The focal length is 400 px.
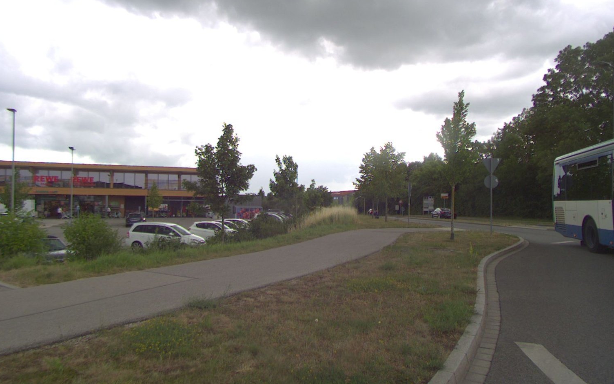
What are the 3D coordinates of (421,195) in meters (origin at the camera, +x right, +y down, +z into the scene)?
(22.17, 0.70, 80.03)

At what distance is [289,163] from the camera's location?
33.7 metres

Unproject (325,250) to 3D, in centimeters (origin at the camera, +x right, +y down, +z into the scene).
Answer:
(50, 157, 1129)

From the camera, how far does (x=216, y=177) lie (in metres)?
19.0

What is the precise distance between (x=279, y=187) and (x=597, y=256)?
79.6 feet

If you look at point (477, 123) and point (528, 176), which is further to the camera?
point (528, 176)

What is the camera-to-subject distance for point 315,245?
12712 mm

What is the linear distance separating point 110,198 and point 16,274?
59284 mm

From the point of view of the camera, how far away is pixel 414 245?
12596mm

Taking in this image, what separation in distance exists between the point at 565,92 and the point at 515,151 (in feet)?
47.6

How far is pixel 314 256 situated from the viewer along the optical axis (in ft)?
33.1

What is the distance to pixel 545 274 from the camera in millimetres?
8340

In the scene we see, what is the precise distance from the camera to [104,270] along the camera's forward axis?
7.83 meters

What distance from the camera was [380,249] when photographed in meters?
11.6

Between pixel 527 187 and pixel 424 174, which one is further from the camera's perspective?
pixel 424 174

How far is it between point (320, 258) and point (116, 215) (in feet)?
193

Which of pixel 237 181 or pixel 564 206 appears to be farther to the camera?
pixel 237 181

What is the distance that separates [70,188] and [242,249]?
54.1m

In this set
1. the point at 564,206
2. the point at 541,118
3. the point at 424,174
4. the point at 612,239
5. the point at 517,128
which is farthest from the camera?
the point at 424,174

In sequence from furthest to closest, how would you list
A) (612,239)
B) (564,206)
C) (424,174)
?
1. (424,174)
2. (564,206)
3. (612,239)

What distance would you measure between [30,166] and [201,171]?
2195 inches

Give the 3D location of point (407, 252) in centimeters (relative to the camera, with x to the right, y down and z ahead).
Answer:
(262, 153, 1074)

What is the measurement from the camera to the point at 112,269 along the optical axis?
7938 mm
